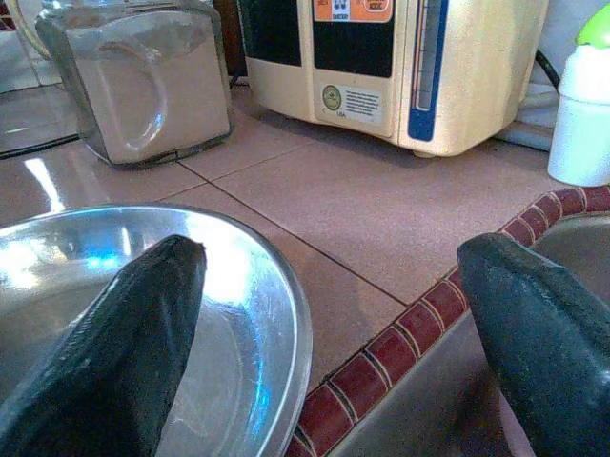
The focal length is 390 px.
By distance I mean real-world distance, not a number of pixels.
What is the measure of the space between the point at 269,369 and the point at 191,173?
206mm

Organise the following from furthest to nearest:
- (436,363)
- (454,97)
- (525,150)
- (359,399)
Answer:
1. (525,150)
2. (454,97)
3. (436,363)
4. (359,399)

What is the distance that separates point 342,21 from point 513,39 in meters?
0.108

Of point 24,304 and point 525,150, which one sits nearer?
point 24,304

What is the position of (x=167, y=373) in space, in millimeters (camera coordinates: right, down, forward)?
(-26, 29, 74)

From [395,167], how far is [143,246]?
7.22 inches

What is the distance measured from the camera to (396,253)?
19.9 centimetres

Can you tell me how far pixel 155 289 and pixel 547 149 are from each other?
306mm

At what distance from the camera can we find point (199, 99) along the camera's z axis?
0.301m

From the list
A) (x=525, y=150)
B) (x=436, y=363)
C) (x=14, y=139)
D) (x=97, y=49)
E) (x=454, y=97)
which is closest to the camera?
(x=436, y=363)

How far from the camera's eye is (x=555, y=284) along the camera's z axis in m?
0.068

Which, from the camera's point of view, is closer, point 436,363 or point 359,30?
point 436,363

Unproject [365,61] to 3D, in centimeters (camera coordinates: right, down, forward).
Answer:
(4.1, -10.7, 25.3)

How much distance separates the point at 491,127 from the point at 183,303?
0.817ft

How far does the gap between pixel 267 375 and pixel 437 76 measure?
0.626 feet

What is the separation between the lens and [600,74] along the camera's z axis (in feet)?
0.684

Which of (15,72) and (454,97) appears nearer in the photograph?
(454,97)

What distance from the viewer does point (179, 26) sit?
0.888ft

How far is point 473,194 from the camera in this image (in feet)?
0.797

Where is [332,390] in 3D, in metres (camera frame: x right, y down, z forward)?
(0.010, 0.060, 0.136)

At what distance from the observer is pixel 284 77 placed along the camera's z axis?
320 millimetres

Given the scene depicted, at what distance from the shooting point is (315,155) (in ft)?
1.016

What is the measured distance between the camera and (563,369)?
0.204ft
